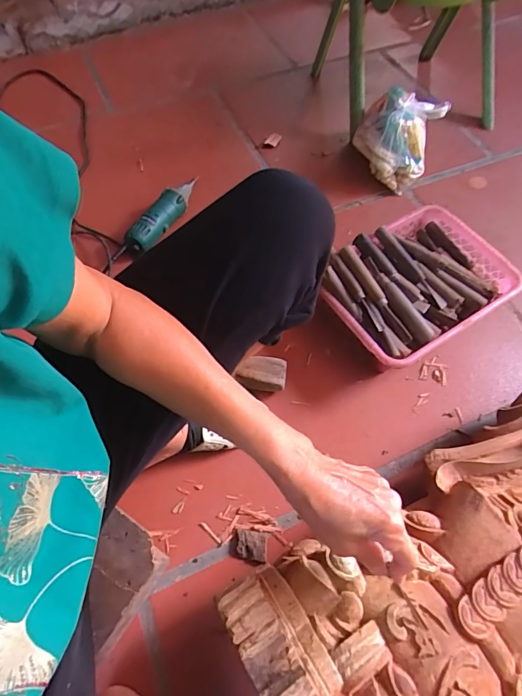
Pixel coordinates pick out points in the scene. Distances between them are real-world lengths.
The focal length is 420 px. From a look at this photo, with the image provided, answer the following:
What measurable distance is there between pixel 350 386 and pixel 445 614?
1.211ft

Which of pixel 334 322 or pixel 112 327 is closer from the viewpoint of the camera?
pixel 112 327

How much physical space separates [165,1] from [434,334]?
1.128m

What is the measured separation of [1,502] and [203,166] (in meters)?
0.927

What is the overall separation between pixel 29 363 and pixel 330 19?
127.4 cm

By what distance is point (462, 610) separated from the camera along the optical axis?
0.385m

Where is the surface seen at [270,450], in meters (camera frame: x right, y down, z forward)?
(0.007, 0.082, 0.337)

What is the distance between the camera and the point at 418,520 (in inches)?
18.33

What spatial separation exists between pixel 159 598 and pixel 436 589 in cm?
35.1

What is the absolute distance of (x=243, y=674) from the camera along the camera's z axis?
1.699ft

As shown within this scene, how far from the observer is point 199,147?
1.007 metres

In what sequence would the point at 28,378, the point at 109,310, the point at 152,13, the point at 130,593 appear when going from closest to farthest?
the point at 28,378
the point at 109,310
the point at 130,593
the point at 152,13

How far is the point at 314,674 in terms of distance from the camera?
353 mm

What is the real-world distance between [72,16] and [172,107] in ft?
1.100

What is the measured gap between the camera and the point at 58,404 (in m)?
0.298

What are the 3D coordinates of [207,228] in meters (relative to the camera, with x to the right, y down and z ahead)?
(-0.050, -0.112, 0.397)

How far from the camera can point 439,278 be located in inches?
29.24

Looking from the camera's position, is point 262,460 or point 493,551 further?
point 493,551

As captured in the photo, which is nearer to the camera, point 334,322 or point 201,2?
point 334,322

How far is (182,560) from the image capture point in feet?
1.898

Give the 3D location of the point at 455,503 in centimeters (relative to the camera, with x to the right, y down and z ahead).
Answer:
(21.5, 17.2, 46.8)

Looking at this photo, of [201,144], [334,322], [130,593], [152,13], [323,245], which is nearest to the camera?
[323,245]

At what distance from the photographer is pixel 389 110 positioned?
2.936ft
